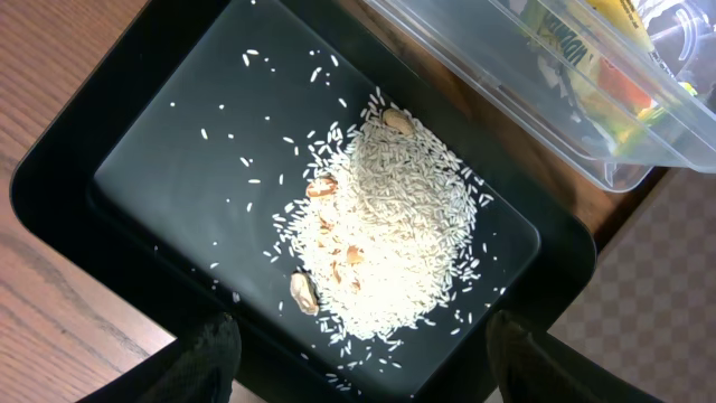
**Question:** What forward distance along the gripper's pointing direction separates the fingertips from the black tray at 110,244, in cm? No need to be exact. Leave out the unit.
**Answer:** 11

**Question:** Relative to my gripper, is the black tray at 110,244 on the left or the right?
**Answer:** left

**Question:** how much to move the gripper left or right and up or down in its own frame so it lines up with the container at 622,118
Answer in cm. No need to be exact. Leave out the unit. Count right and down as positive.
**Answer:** (13, -3)

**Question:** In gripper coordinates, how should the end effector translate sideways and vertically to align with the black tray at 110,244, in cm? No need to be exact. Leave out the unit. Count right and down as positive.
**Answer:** (-15, 4)

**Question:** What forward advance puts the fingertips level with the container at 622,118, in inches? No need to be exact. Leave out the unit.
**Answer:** 4

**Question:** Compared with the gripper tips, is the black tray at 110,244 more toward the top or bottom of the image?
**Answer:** top

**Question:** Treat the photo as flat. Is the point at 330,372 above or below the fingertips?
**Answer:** below

